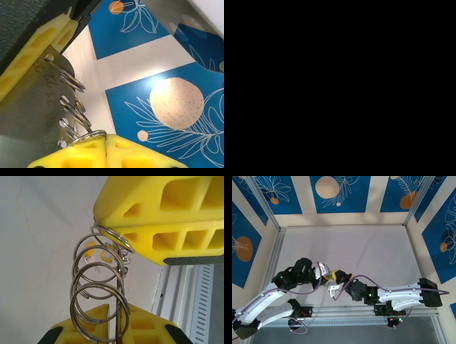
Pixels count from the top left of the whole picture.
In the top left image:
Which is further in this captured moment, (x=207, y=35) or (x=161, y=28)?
(x=161, y=28)

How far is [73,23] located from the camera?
0.086 metres

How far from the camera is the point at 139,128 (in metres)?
0.706

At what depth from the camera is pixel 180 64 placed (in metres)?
0.708

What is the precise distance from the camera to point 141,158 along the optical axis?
7.3cm

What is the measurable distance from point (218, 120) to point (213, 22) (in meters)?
0.682

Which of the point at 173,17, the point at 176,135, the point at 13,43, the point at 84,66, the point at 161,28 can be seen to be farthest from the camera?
the point at 84,66

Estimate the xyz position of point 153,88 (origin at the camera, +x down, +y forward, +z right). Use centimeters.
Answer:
(1.4, 71.6, 14.4)

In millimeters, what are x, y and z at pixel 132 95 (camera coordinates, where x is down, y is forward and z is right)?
(40, 729, 74)

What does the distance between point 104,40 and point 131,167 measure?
2.444 ft

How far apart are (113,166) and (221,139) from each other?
0.684m

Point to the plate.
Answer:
[18,128]

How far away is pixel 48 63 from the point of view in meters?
0.097

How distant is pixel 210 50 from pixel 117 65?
695 mm

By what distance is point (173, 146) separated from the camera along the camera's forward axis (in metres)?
0.671

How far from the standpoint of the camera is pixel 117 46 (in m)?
0.773

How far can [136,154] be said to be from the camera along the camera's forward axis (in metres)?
0.074

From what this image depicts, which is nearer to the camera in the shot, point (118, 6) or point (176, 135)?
point (176, 135)
